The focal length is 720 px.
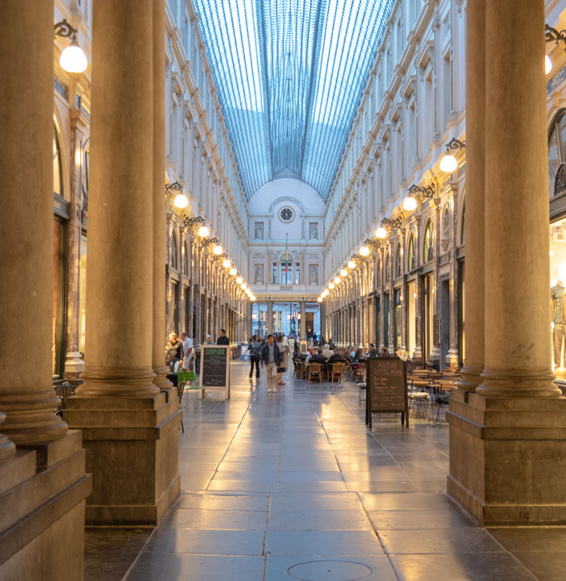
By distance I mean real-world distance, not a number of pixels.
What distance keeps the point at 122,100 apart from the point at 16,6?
7.99 feet

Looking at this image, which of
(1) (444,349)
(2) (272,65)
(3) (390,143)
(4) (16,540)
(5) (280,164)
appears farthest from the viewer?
(5) (280,164)

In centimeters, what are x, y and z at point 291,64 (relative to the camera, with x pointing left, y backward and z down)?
(-51, -4244, -1332)

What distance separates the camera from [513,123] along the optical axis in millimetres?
6066

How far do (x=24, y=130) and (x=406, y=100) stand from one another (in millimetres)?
23609

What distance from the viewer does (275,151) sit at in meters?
65.0

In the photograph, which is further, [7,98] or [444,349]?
[444,349]

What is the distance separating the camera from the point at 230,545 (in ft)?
17.1

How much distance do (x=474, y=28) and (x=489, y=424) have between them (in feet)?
13.2

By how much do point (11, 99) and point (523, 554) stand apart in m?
4.38

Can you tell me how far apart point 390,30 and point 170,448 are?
82.1ft

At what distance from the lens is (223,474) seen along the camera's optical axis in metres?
7.84

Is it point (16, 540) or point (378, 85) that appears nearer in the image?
point (16, 540)

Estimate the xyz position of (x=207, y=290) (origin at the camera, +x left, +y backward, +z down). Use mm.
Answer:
(3589, -34312, -20)

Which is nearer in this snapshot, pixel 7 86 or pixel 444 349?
pixel 7 86

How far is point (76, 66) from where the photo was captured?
887 cm

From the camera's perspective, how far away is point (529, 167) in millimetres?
6055

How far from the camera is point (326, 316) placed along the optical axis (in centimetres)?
6438

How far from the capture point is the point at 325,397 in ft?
60.5

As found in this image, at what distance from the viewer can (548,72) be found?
10758 millimetres

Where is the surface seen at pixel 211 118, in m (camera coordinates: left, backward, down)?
(3.62, -36.62, -8.74)

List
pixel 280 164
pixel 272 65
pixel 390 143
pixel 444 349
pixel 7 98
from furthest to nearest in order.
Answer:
1. pixel 280 164
2. pixel 272 65
3. pixel 390 143
4. pixel 444 349
5. pixel 7 98

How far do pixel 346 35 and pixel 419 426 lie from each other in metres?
26.2
